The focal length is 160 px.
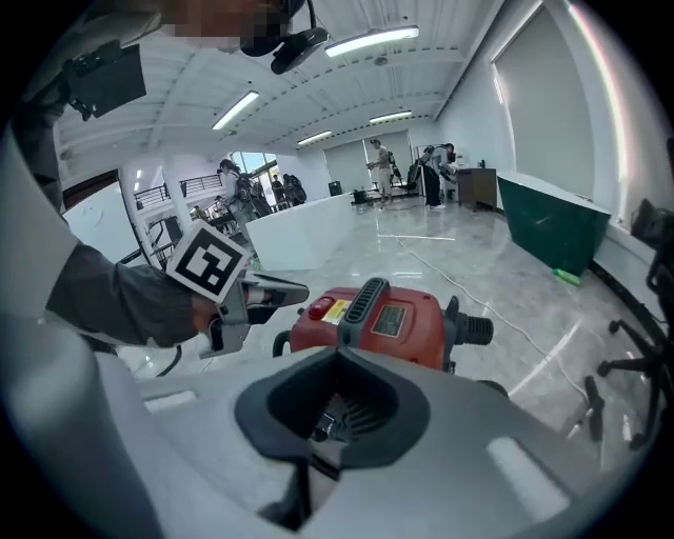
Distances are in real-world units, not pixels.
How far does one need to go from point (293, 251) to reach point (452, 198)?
4.810 meters

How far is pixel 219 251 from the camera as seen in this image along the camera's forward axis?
138 mm

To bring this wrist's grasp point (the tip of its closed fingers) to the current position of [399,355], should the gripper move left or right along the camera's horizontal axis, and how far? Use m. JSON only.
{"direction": "right", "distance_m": 0.076}

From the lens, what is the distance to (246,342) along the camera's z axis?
2.680 feet

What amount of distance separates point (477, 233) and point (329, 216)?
5.673 feet

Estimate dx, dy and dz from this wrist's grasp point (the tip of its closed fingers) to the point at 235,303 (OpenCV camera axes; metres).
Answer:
(-0.110, -0.013, 0.051)

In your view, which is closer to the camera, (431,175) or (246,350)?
(246,350)

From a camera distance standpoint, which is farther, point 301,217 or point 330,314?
point 301,217

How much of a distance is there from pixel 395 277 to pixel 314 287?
0.609m

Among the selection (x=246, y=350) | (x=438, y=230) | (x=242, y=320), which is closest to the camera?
(x=242, y=320)

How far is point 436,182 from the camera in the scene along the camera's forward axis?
8.636 ft

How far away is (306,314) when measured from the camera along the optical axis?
11.68 inches

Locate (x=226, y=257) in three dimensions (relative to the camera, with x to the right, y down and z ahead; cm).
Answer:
(-11.6, -1.2, 14.3)

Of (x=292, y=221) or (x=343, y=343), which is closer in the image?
(x=343, y=343)

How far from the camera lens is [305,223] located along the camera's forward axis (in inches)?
51.43

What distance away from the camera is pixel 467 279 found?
854 mm

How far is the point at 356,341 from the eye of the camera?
0.569 feet

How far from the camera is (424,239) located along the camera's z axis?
1573 millimetres

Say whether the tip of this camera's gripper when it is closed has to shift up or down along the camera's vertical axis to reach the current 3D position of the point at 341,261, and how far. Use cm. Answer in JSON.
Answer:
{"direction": "up", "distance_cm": 12.2}

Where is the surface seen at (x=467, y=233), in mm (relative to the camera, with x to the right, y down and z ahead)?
(1484, -411, 1503)

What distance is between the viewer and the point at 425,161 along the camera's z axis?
254.0 cm

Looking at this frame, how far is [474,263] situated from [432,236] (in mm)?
715

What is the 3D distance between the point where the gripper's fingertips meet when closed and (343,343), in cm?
8.8

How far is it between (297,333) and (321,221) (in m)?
1.406

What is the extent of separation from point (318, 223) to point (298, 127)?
4606mm

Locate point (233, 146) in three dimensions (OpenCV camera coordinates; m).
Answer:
(-3.003, -3.478, 3.314)

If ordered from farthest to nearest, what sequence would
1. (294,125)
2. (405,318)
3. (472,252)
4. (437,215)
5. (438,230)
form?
(294,125) → (437,215) → (438,230) → (472,252) → (405,318)
